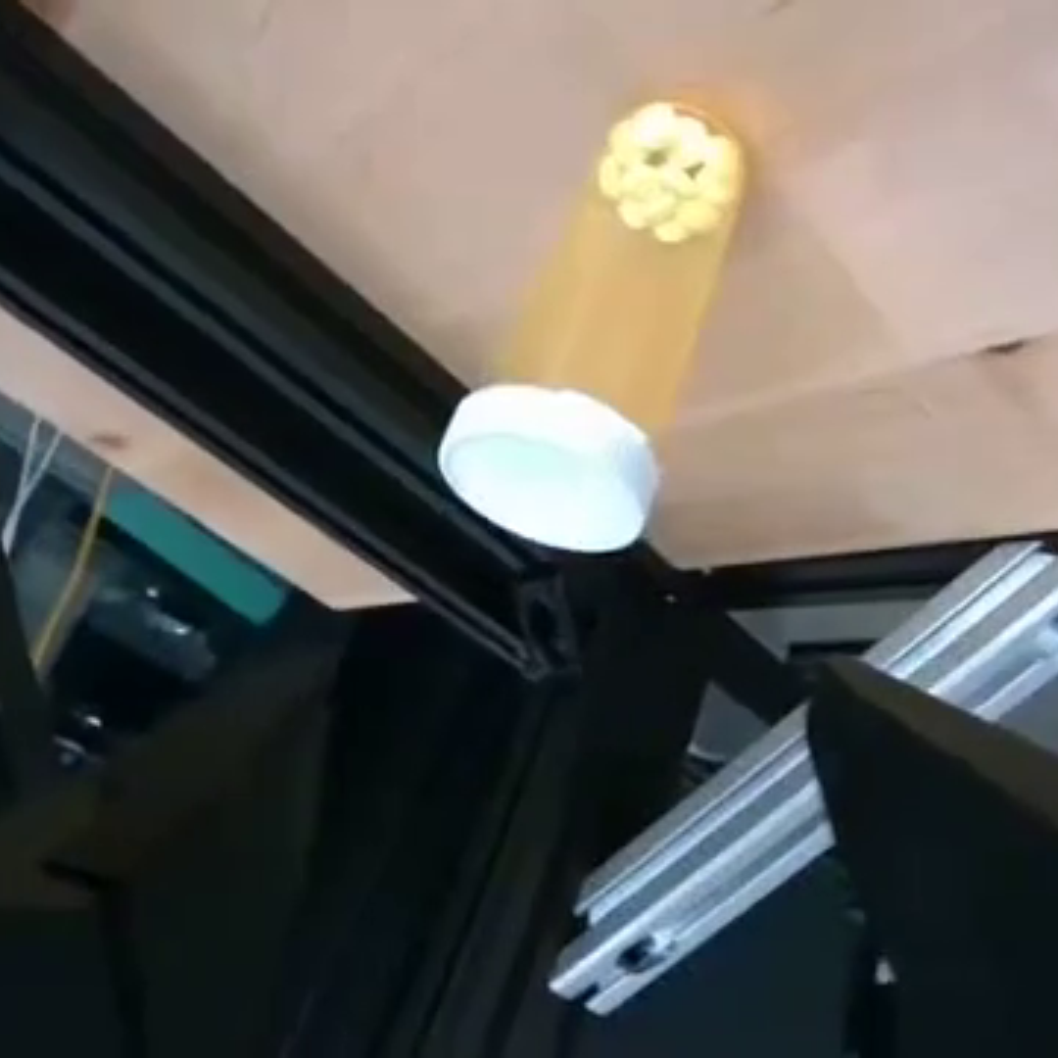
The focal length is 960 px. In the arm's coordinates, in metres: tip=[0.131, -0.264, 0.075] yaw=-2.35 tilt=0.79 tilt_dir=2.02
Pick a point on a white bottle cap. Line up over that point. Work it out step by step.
White bottle cap: at (542, 456)
Going straight down, the gripper lands at: (667, 427)
Error right in the picture: about -0.013 m
Error up in the picture: about 0.005 m, after correcting for the viewing angle (in raw pixels, the point is below the landing spot)
Picture right, in the arm's axes = (cos(yaw), sin(yaw)) = (cos(-2.35), sin(-2.35)) = (-0.703, -0.711)
Picture up, in the arm's axes = (-sin(yaw), cos(yaw)) = (0.711, -0.703)
Move = error right * picture right + error up * picture up = -0.013 * (-0.703, -0.711) + 0.005 * (0.711, -0.703) = (0.013, 0.006) m
Goal = tip + move = (0.131, -0.264) + (0.013, 0.006) = (0.144, -0.258) m
Distance to move = sqrt(0.013^2 + 0.006^2) = 0.014 m
Lined up to begin with (within 0.02 m)? 0.014 < 0.02, so yes
